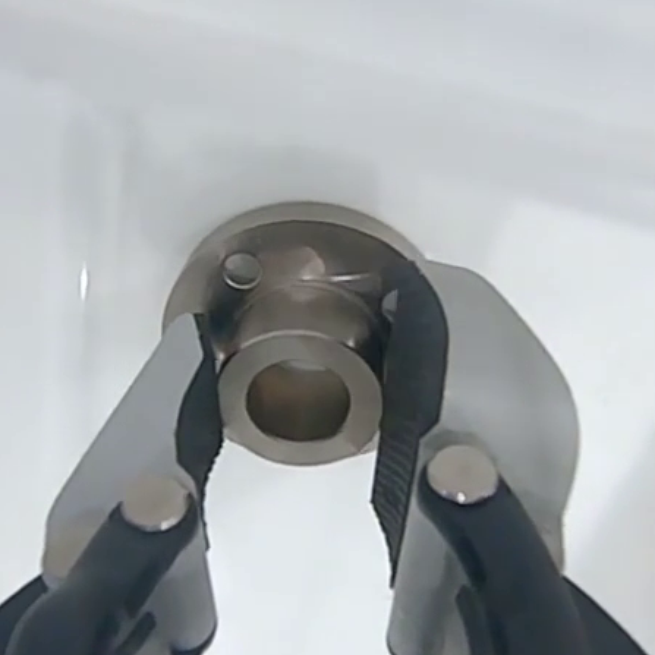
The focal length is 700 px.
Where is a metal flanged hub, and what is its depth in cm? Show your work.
Pixel: (286, 282)
Endpoints: (253, 451), (308, 204)
Apparent span = √((308 − 253)² + (451 − 204)²) = 253 px
Physical span ≈ 4.5 cm
Depth = focal length × physical span ÷ apparent span = 700 × 4.5 ÷ 253 = 12.5 cm
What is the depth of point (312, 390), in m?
0.127
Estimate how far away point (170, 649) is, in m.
0.086
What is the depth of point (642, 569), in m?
0.179
